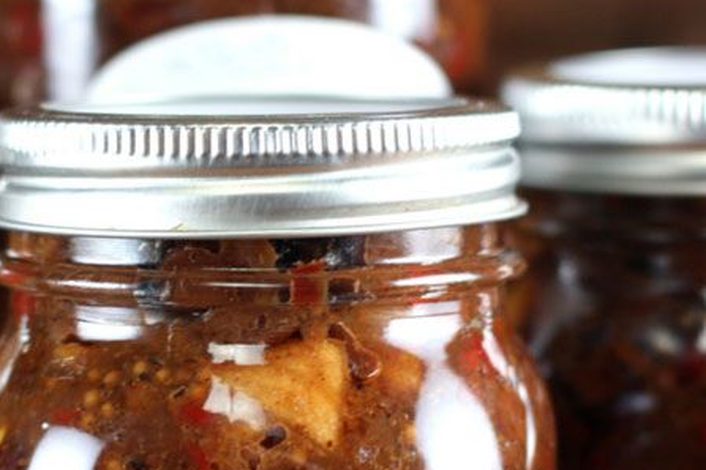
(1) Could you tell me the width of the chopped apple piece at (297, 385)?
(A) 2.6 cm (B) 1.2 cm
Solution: B
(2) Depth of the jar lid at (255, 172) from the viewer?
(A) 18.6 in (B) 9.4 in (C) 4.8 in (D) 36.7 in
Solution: A
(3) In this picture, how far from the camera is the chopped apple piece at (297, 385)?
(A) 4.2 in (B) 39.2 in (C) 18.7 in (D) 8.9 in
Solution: C
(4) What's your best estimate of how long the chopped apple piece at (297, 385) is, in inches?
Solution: 0.7 in
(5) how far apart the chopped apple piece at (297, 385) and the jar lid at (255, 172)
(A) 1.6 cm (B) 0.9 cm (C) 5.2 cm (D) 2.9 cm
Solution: D
